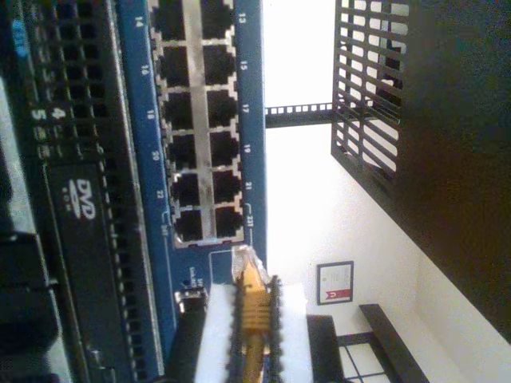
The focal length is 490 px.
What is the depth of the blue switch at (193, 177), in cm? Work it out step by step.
Physical size ≈ 4.3 cm
Endpoints: (140, 179), (264, 176)
Size in pixels = √((264 − 140)² + (179 − 176)²) = 124 px
Depth = focal length × physical size / size in pixels = 490 × 4.3 / 124 = 17.0 cm
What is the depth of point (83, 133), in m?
0.145
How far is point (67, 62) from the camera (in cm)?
13.6
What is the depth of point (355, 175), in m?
0.529
